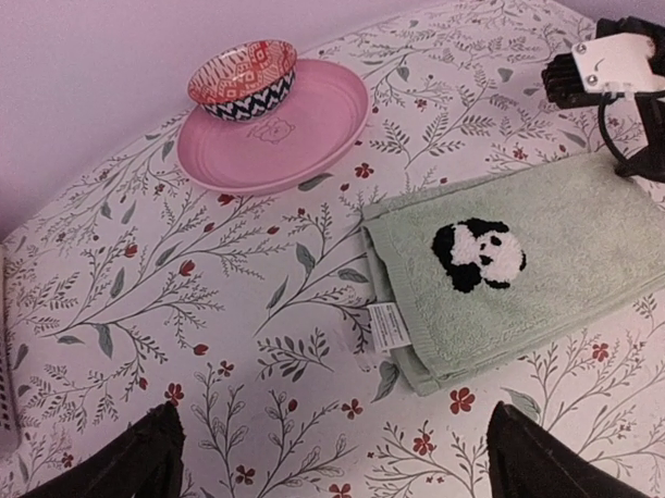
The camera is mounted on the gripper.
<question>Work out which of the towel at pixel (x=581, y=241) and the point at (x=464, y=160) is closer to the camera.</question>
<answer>the towel at pixel (x=581, y=241)</answer>
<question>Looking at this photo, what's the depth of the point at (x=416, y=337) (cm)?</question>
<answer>about 23.3 cm</answer>
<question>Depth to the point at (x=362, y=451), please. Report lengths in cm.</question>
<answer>about 20.3 cm</answer>
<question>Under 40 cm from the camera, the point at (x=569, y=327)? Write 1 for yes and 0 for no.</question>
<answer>1</answer>
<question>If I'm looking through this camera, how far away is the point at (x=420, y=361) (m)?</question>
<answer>about 0.225 m</answer>
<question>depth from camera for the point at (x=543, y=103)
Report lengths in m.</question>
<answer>about 0.324 m</answer>
